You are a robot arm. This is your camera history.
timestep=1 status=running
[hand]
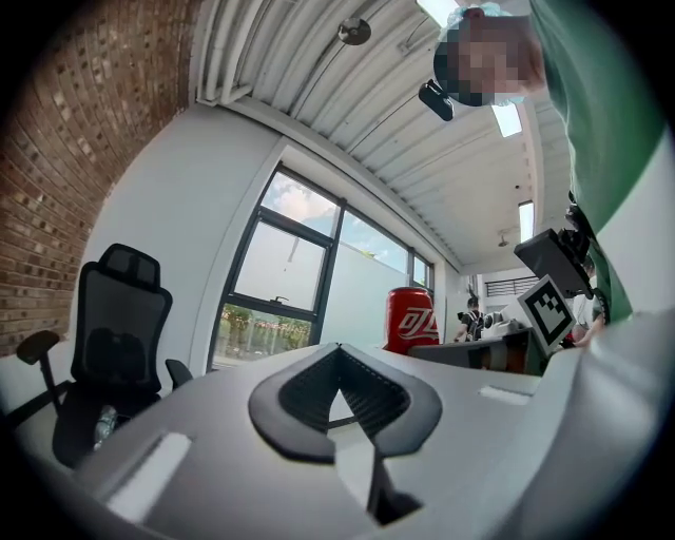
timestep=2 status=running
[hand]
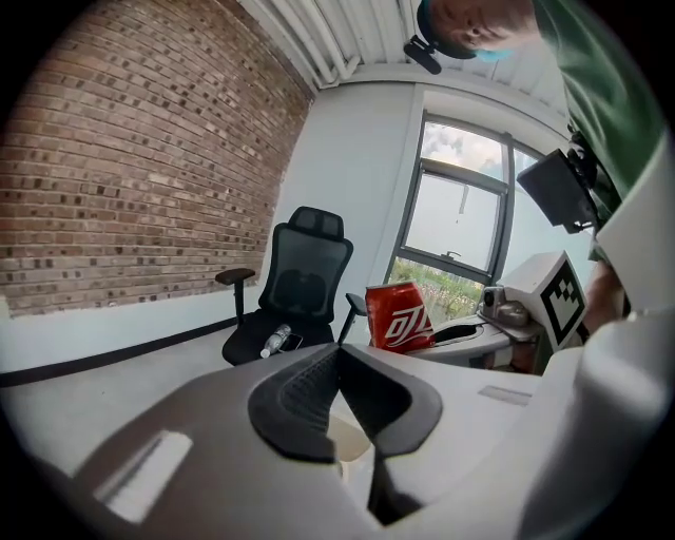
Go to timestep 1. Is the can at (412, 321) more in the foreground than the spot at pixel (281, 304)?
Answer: Yes
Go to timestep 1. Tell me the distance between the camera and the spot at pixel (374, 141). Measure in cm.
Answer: The camera is 143cm from the spot at pixel (374, 141).
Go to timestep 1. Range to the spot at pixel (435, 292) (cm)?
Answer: Roughly 303cm from the viewpoint.
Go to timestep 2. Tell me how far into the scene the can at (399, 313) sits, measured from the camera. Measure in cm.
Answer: Estimated at 14cm.
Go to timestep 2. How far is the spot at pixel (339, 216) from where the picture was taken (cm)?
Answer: Roughly 98cm from the viewpoint.
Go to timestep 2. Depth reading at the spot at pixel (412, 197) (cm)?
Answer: About 125cm from the camera.
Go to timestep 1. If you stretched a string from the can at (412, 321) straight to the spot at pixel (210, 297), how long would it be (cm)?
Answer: Close to 115cm.
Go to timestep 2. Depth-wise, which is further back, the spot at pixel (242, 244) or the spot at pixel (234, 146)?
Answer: Farther: the spot at pixel (242, 244)
